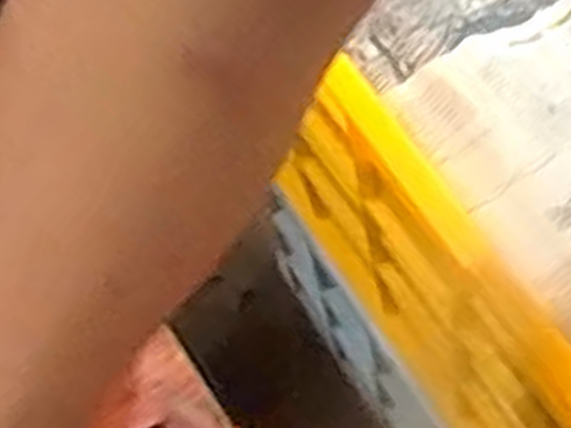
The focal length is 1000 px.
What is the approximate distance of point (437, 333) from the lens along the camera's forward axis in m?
0.646

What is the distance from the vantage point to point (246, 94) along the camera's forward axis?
21.8cm

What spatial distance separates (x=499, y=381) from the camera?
0.552 m

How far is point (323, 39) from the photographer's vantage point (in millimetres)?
231

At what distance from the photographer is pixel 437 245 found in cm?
51.5

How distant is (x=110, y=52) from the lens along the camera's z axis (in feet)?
0.649
